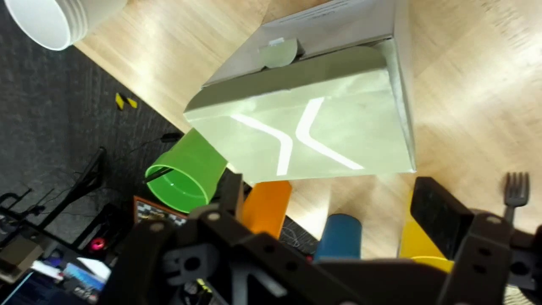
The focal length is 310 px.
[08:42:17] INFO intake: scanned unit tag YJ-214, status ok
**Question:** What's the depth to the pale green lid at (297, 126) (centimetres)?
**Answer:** 22.5

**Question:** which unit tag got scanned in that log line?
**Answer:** the scanned unit tag was YJ-214.

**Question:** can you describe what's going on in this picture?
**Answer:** a black gripper is reaching over a light wooden table with a pale box on it. there are some colorful cups near the gripper, plus white cups and a fork at the sides. a dark floor with some clutter shows on the left.

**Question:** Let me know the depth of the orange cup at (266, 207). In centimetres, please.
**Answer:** 48.7

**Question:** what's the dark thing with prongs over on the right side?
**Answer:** a fork

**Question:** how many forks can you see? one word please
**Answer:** one

